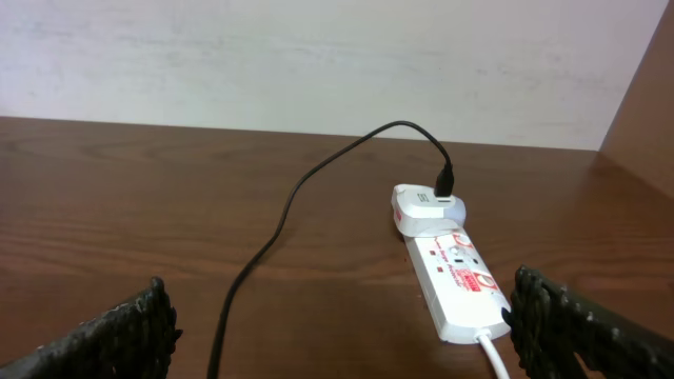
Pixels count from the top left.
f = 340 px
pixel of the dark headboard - not in this picture
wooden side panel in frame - yes
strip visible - yes
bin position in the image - not visible
